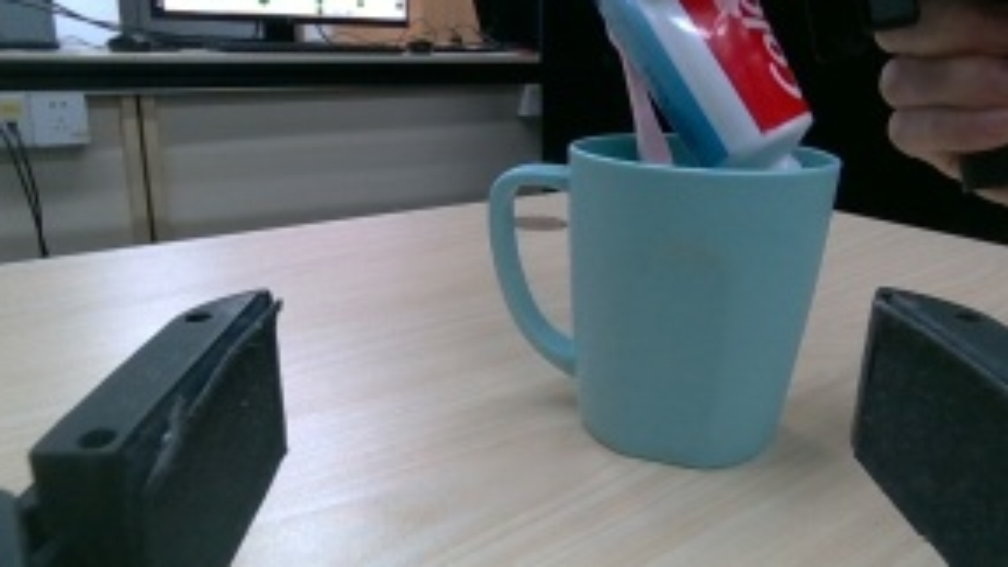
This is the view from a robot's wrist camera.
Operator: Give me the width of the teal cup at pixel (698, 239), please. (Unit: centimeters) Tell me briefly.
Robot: The teal cup at pixel (698, 239) is roughly 10.8 cm across.
